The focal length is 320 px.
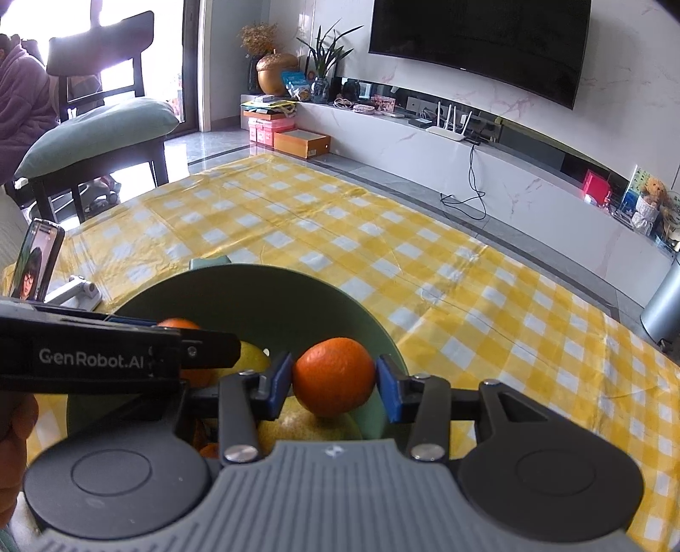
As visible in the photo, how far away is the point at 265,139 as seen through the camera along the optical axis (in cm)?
195.7

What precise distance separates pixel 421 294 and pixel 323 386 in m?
0.245

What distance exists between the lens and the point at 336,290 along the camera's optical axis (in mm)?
214

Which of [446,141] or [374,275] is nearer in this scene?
[374,275]

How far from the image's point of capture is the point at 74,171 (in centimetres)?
57.1

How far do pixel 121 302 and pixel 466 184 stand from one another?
159.8cm

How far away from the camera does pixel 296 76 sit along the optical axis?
188.2 cm

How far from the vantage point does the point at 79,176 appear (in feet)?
1.943

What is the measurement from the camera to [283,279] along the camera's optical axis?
22.7 centimetres

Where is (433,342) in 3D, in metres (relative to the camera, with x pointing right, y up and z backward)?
(0.093, -0.054, -0.292)

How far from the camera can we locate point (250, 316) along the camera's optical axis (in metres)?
0.235

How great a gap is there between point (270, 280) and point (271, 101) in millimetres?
2073

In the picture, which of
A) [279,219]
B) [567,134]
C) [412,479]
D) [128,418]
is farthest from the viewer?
[567,134]

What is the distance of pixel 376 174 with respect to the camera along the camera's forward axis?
67.22 inches

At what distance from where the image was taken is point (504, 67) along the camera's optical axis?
3.794 feet

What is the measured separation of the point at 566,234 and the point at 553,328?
1299 millimetres

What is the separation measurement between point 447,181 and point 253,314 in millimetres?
1573

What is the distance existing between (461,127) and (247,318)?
1.750m

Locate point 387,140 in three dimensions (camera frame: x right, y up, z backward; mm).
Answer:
(294, 822, -1647)

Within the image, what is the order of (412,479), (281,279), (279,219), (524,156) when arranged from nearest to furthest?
(412,479) → (281,279) → (279,219) → (524,156)

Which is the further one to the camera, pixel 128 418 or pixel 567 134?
pixel 567 134

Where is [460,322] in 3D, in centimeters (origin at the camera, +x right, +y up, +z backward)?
(13.1, -3.8, -31.5)

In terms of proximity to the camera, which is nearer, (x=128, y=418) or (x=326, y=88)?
(x=128, y=418)
